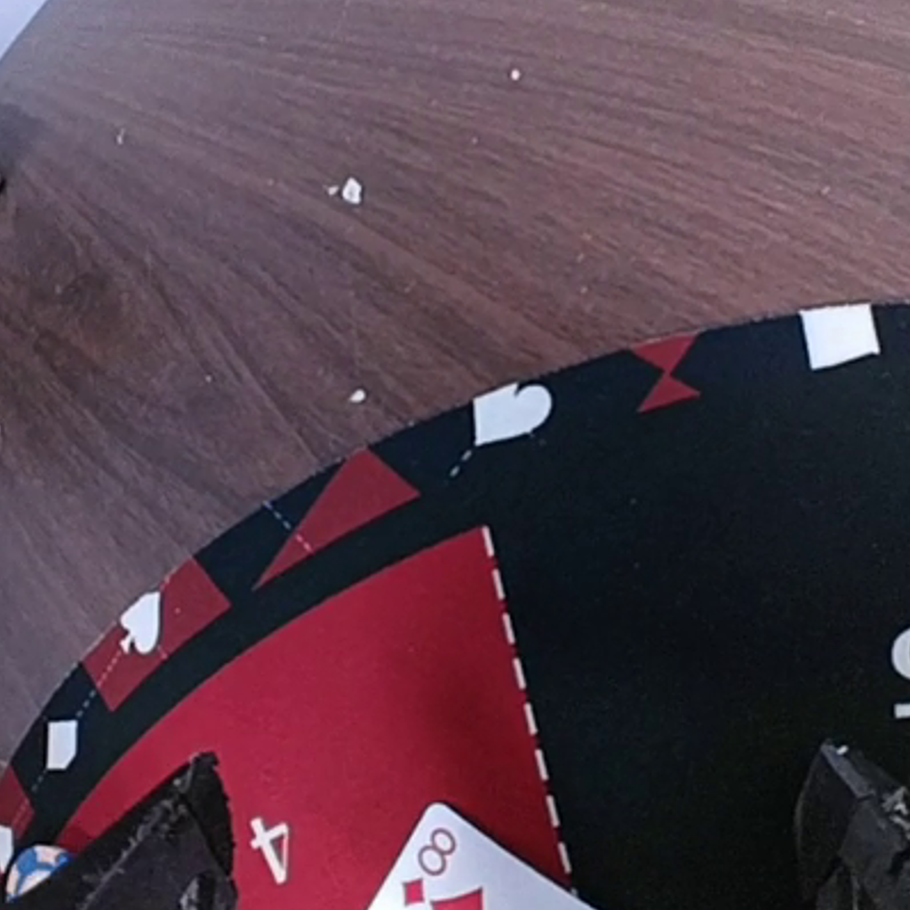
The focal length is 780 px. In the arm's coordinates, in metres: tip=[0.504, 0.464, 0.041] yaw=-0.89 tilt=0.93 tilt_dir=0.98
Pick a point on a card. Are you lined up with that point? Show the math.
Card: pixel (456, 892)
Where the gripper would land, going straight down: (567, 799)
Error right in the image ≈ -0.020 m
Error up in the image ≈ -0.016 m
Image right, in the arm's axes = (cos(yaw), sin(yaw)) = (cos(-0.89), sin(-0.89)) = (0.629, -0.777)
Image up, in the arm's axes = (-sin(yaw), cos(yaw)) = (0.777, 0.629)
Move = error right · image right + error up · image up = -0.020 · (0.629, -0.777) + (-0.016) · (0.777, 0.629) = (-0.025, 0.005) m
Target = tip + move = (0.504, 0.464) + (-0.025, 0.005) = (0.479, 0.469) m
Length of the move = √((-0.025)² + 0.005²) = 0.025 m
Lined up (within 0.02 m)? 0.025 ≥ 0.02, so no
